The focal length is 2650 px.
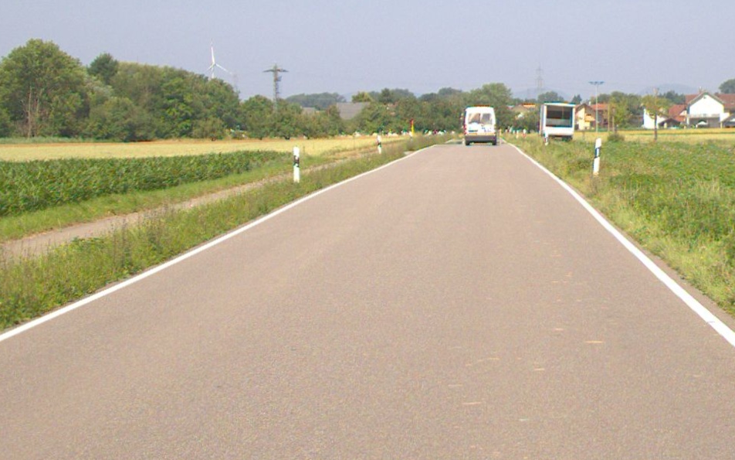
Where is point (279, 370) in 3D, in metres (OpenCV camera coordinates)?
(-0.54, 0.87, 16.55)

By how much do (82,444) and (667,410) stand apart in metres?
3.21

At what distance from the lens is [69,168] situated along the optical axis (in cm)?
6000

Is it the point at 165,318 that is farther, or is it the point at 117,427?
the point at 165,318

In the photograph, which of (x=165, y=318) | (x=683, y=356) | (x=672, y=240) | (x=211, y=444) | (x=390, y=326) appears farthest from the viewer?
(x=672, y=240)

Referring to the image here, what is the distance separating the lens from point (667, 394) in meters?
15.0

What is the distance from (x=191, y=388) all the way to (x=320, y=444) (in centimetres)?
334

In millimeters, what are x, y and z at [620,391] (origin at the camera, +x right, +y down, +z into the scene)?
(1446, 919, 15121)

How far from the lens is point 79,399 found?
1539cm

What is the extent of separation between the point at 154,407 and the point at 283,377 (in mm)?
1534

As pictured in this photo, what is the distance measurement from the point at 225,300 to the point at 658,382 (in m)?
8.74

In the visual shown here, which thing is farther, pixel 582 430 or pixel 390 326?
pixel 390 326

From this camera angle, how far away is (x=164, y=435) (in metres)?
13.3

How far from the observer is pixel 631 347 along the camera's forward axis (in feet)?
59.6

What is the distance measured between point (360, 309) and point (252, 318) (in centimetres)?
94

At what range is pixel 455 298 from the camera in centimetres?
2288

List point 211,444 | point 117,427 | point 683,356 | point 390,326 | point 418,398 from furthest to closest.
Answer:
point 390,326 → point 683,356 → point 418,398 → point 117,427 → point 211,444

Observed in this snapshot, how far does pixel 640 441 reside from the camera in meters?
12.7

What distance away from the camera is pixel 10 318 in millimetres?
21604

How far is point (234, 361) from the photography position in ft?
57.4

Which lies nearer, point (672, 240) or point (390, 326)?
point (390, 326)

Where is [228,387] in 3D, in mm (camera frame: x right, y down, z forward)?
(-810, 918, 15598)

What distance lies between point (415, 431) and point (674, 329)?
23.1 ft
